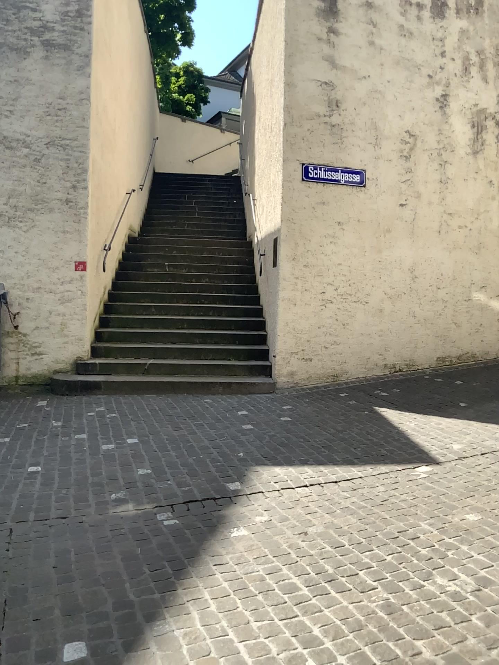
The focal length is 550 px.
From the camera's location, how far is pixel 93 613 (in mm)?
2348

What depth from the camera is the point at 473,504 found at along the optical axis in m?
3.46

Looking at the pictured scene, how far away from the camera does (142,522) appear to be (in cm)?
330

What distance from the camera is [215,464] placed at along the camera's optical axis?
434cm

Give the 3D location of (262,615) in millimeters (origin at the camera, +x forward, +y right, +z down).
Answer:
(2314, 50, 1192)

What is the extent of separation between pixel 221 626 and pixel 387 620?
0.69 meters

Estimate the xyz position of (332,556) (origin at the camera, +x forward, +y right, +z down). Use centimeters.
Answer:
(283, 42, 115)

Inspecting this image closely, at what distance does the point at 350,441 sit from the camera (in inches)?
190

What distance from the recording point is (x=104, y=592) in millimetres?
2516

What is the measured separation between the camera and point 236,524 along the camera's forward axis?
10.7 ft

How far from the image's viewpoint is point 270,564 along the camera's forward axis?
2.77m

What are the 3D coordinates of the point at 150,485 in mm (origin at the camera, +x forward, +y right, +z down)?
(3902, -703, 1094)

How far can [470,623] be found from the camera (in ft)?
7.47

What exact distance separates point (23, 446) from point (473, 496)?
353 centimetres
